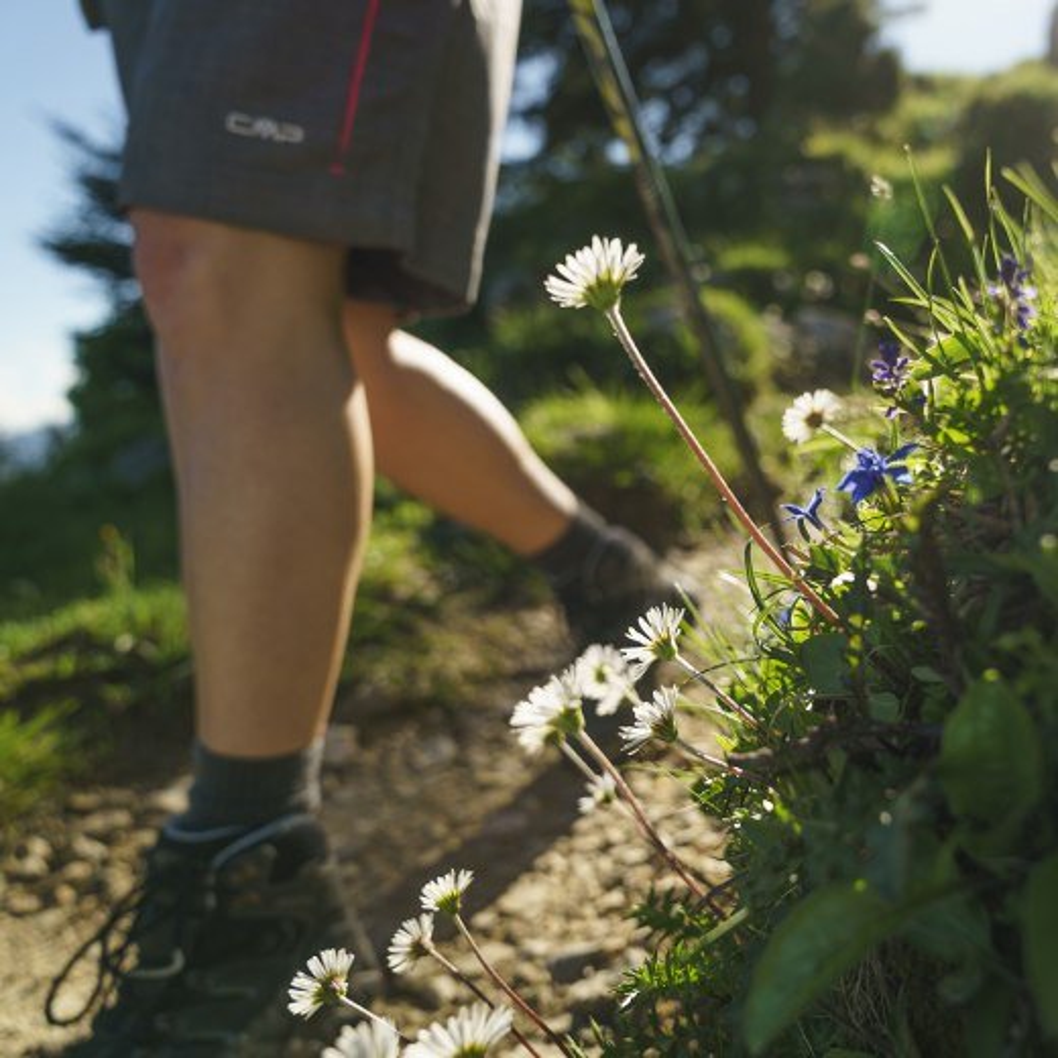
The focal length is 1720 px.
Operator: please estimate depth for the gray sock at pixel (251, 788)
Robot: Close to 1.22 m.
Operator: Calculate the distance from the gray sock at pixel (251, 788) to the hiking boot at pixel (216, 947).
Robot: I'd say 0.11 m.
